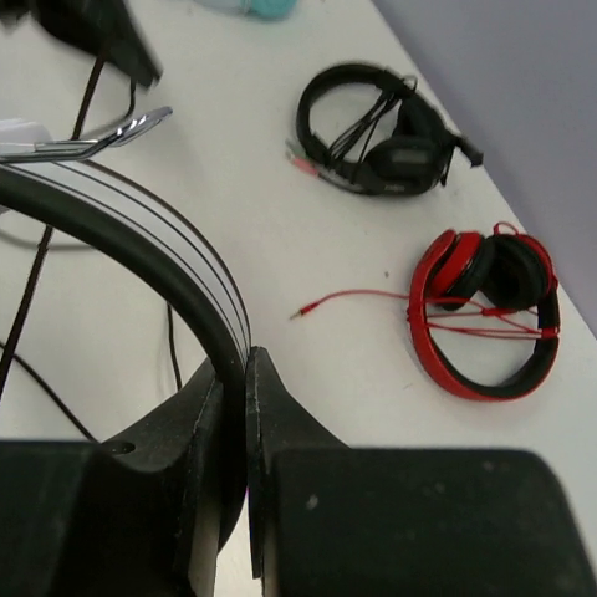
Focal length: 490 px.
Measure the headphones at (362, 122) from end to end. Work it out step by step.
Physical span ~ 19.4 cm
Opposite edges: (316, 76), (428, 188)
Apparent span = sqrt((428 - 316)**2 + (188 - 76)**2) = 158 px
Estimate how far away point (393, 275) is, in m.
0.559
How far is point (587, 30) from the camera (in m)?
0.486
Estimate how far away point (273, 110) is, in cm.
60.0
